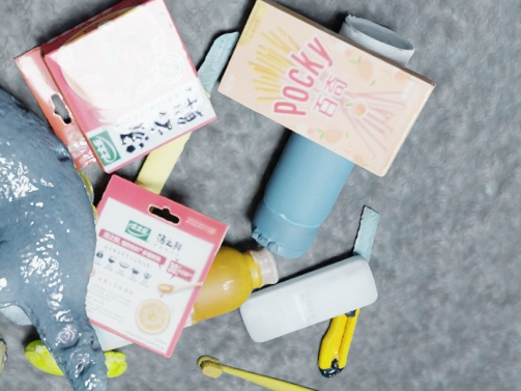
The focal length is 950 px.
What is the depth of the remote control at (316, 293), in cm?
95.8
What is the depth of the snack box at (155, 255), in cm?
83.8
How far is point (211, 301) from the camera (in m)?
0.860
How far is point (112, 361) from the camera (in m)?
0.912
